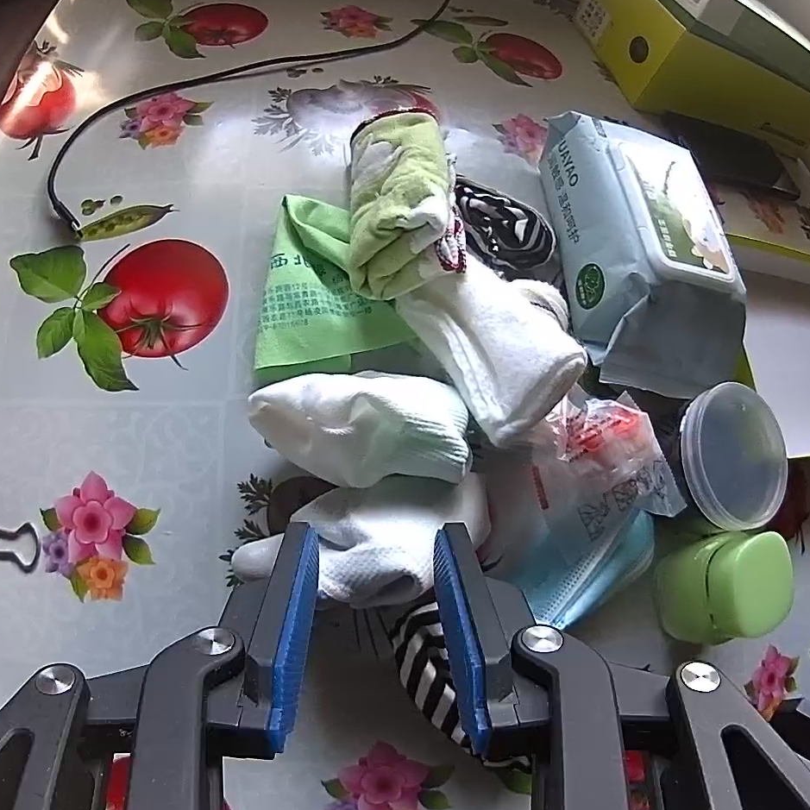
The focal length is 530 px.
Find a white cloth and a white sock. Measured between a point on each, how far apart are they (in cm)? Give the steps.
White cloth: pixel (353, 430), depth ≈ 18.2 cm
White sock: pixel (501, 345), depth ≈ 20.0 cm
Difference across the image ≈ 6.5 cm
Depth difference = 20.0 - 18.2 = 1.8 cm
Total distance = √(difference across the image² + depth difference²) = √(6.5² + 1.8²) = 6.7 cm
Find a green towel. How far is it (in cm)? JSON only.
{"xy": [400, 173], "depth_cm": 22.2}
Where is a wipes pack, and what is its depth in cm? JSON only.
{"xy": [655, 286], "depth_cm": 22.3}
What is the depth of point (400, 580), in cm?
17.3
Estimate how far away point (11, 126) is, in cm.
24.0
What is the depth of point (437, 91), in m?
0.33
